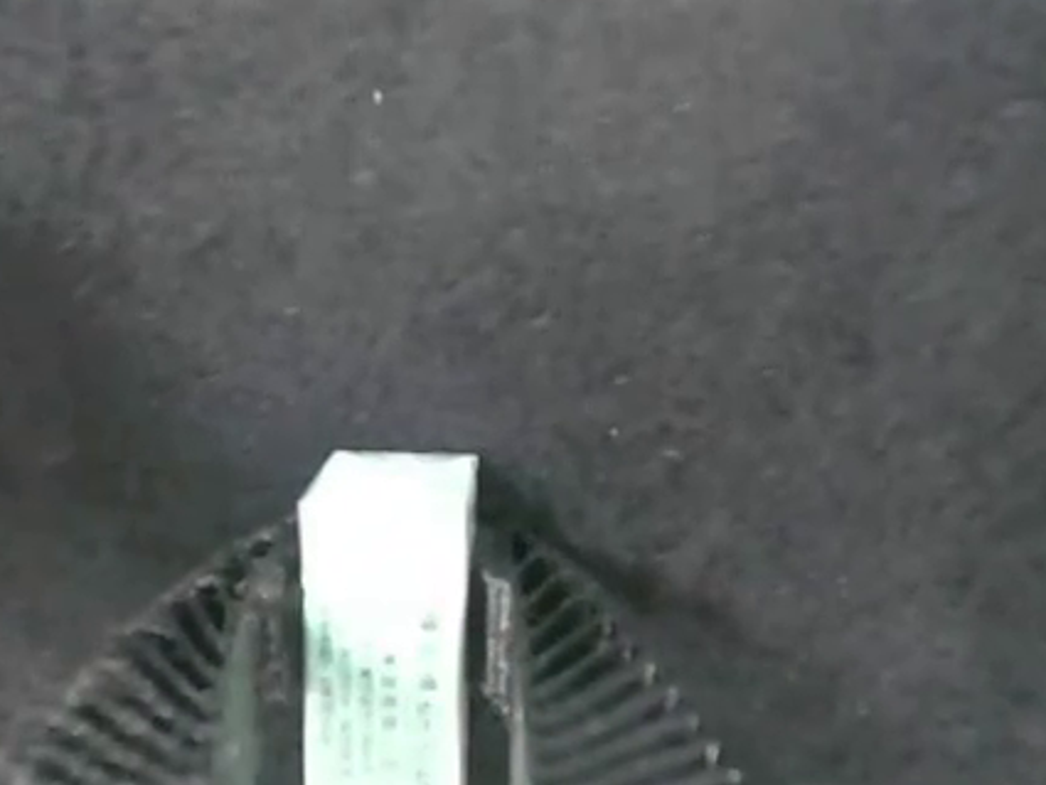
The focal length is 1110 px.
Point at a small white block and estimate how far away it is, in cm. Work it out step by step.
Pixel: (382, 766)
Edges: (304, 729), (466, 734)
Apparent size = √((466 - 304)² + (734 - 729)²) = 162 px
Real size ≈ 1.8 cm
Distance from the camera = focal length · real size / apparent size = 1110 · 1.8 / 162 = 12.3 cm
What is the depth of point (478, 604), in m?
0.12
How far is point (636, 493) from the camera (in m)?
0.12
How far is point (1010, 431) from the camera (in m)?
0.11
